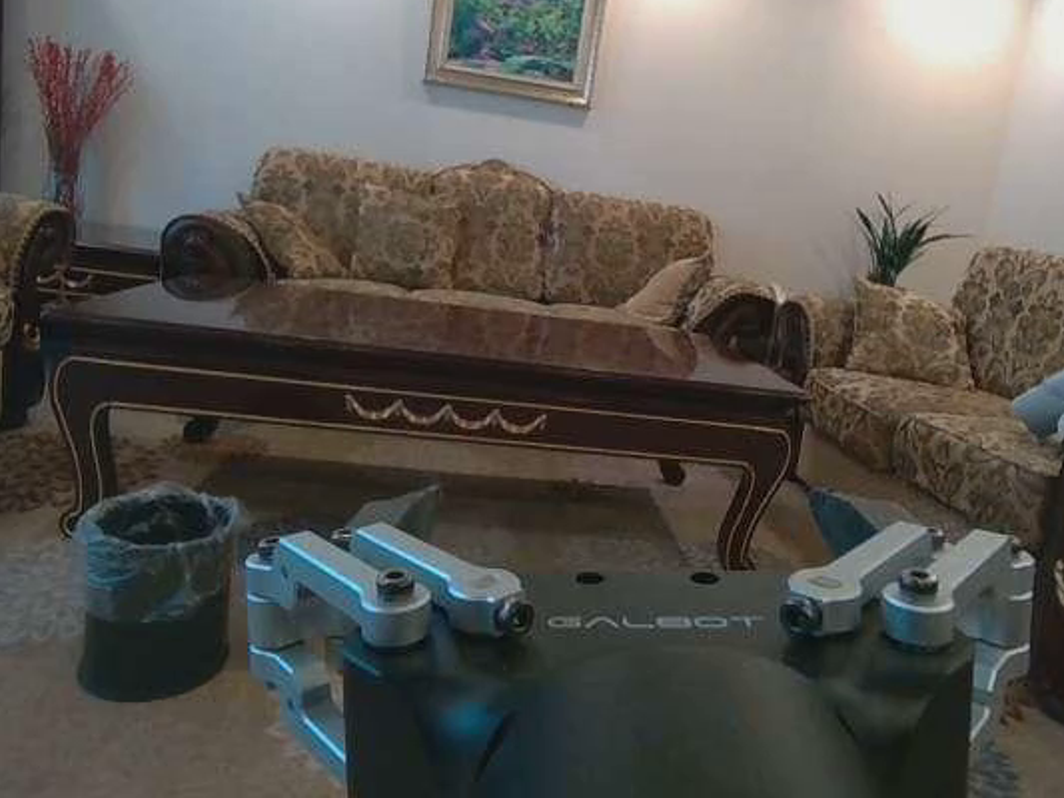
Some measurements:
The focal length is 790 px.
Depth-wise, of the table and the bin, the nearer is the bin.
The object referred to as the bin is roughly 1.1ft long.
